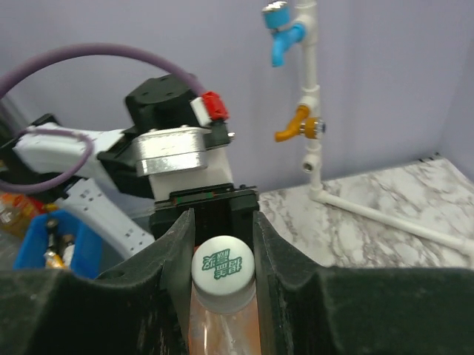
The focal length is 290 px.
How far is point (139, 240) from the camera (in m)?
0.547
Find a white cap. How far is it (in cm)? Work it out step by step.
Pixel: (223, 268)
Edge pixels: (222, 236), (224, 313)
Size in pixels = √((224 - 222)² + (313 - 236)²) = 77 px
True size ≈ 3.2 cm
Distance = focal length × true size / size in pixels = 290 × 3.2 / 77 = 12.1 cm
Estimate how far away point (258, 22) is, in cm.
57.9
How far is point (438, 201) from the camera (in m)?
0.715
